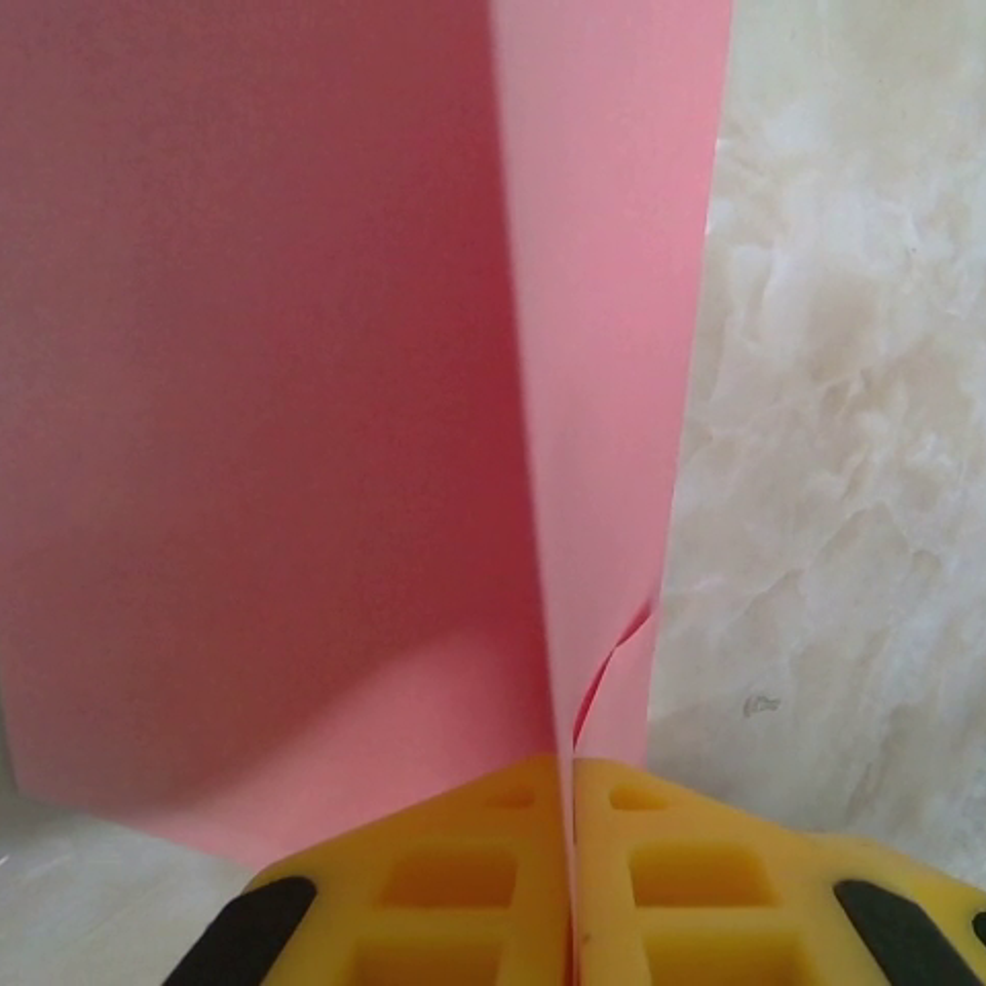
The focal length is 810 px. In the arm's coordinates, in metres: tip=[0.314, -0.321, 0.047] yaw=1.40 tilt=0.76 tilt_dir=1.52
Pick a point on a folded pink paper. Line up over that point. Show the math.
Folded pink paper: pixel (276, 411)
Where the gripper would land: (439, 692)
Offset right in the image ~ -0.017 m
Offset up in the image ~ 0.044 m
Image right, in the arm's axes = (cos(yaw), sin(yaw)) = (cos(1.40), sin(1.40)) = (0.170, 0.985)
Image up, in the arm's axes = (-sin(yaw), cos(yaw)) = (-0.985, 0.170)
Move = offset right * image right + offset up * image up = -0.017 * (0.170, 0.985) + 0.044 * (-0.985, 0.170) = (-0.046, -0.009) m
Target = tip + move = (0.314, -0.321) + (-0.046, -0.009) = (0.268, -0.330) m
Distance to move = sqrt((-0.046)**2 + (-0.009)**2) = 0.047 m
Lined up before the move (within 0.02 m)? 0.047 >= 0.02, so no
